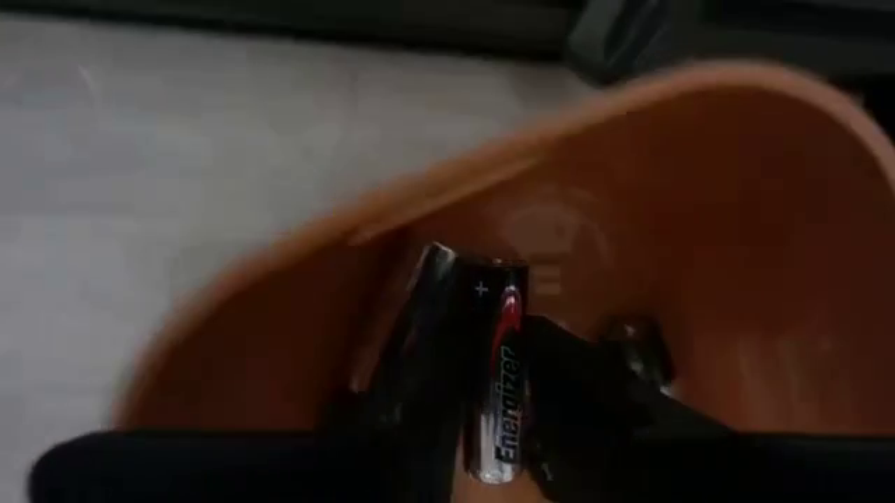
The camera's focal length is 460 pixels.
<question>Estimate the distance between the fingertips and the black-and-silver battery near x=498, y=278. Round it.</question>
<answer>About 2 centimeters.</answer>
